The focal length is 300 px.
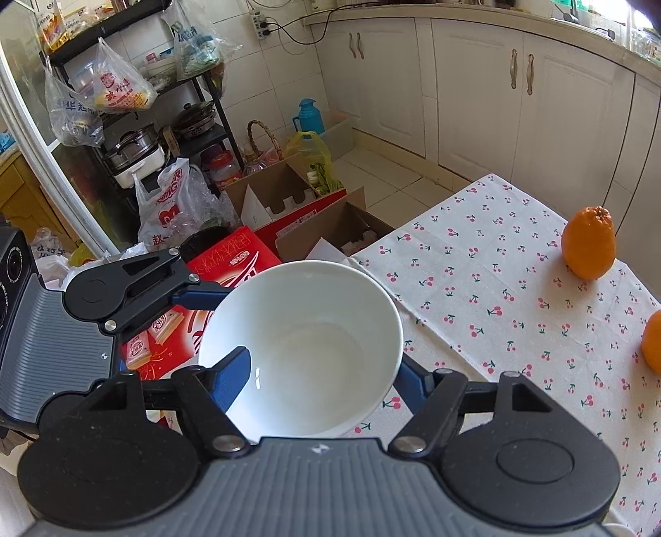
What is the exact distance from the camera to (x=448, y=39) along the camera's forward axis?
758 millimetres

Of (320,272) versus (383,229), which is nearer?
(320,272)

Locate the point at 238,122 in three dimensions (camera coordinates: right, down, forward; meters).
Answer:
(-0.447, -0.882, 1.484)

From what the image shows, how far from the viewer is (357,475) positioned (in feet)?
0.152

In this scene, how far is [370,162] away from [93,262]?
54.26 inches

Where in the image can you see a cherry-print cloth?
(488, 264)

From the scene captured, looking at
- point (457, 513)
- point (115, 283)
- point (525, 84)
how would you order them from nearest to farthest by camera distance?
point (457, 513) < point (115, 283) < point (525, 84)

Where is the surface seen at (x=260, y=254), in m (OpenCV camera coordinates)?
(-0.124, -0.061, 0.633)

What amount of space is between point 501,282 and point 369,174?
1297mm

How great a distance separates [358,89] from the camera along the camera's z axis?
4.493 feet

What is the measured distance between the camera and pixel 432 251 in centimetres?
36.5

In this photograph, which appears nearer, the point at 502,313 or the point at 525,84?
the point at 502,313

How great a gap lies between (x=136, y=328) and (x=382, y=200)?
131.4 cm

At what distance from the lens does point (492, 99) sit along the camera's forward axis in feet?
2.616

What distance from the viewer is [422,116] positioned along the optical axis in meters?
1.146

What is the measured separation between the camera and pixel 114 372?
4.88 inches

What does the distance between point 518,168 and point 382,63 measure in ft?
2.490

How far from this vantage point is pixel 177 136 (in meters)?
1.229
